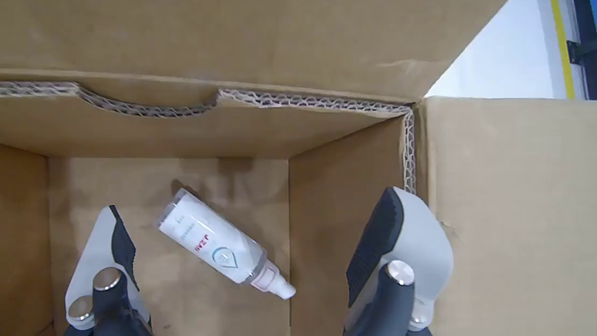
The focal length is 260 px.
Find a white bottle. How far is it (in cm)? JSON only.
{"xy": [186, 220], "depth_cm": 20.5}
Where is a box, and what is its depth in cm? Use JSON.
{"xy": [253, 51], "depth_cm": 9.0}
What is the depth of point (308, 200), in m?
0.22
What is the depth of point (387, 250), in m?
0.08
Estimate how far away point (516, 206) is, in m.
0.11
